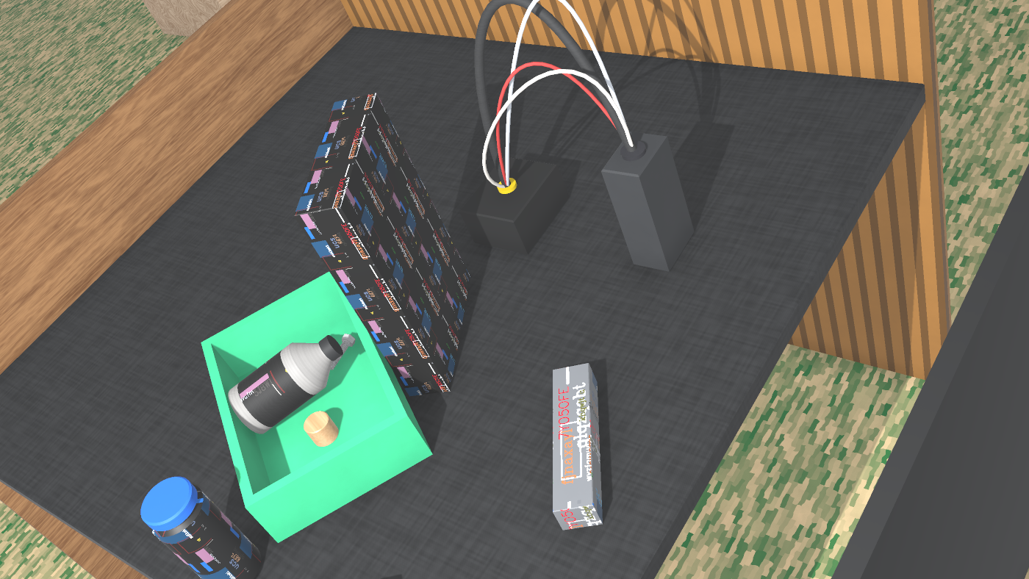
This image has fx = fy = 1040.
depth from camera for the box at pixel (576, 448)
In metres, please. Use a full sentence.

The box at pixel (576, 448) lies at roughly 1.09 meters from the camera.

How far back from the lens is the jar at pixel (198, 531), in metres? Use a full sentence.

The range from the camera to the jar at pixel (198, 531) is 1.07 meters.

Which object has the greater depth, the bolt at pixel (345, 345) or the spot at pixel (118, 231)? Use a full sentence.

In terms of distance to the camera, between the bolt at pixel (345, 345) and the spot at pixel (118, 231) the larger belongs to the spot at pixel (118, 231).

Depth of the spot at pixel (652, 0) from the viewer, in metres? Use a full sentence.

Seen from the camera, the spot at pixel (652, 0) lies at a depth of 1.51 meters.

